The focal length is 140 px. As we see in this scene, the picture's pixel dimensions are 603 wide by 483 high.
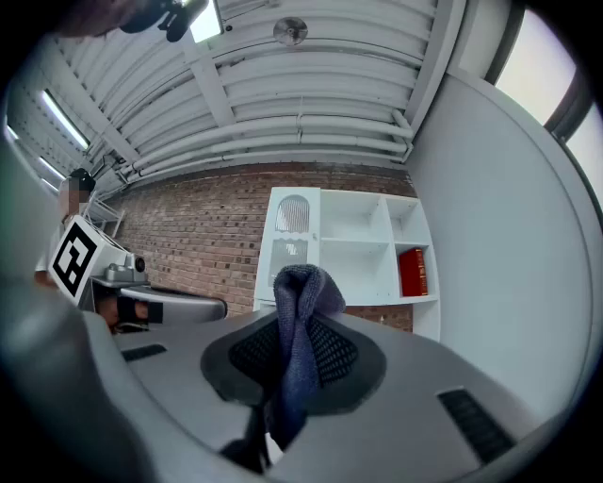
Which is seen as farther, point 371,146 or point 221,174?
point 221,174

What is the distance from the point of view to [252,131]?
114.6cm

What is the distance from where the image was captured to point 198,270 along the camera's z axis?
3.335ft

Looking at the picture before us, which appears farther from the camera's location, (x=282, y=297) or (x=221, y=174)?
(x=221, y=174)

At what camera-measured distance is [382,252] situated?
782 mm

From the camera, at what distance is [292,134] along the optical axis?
44.22 inches

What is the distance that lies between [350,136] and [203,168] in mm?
1698

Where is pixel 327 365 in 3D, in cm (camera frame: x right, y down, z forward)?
(1.6, 7.8, 7.1)

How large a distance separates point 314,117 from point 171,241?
1715mm

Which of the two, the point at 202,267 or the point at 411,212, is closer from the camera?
the point at 411,212

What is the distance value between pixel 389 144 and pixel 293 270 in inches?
58.65

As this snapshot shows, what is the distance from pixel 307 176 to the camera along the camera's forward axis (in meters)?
1.290

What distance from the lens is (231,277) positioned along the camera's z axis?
3.242 ft

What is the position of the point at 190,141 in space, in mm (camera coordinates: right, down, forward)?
(-1107, -978, 1041)

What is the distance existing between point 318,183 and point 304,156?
15.53 inches

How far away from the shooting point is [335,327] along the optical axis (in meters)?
0.072

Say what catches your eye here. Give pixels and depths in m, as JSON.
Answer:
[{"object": "cloth", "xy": [300, 325], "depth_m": 0.087}]

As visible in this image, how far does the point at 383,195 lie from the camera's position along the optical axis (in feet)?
2.695
